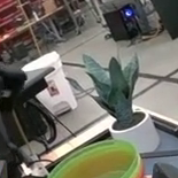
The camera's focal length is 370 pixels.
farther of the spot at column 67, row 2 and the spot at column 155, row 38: The spot at column 67, row 2
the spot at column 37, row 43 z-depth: 5.35 m
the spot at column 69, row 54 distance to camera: 5.40 m
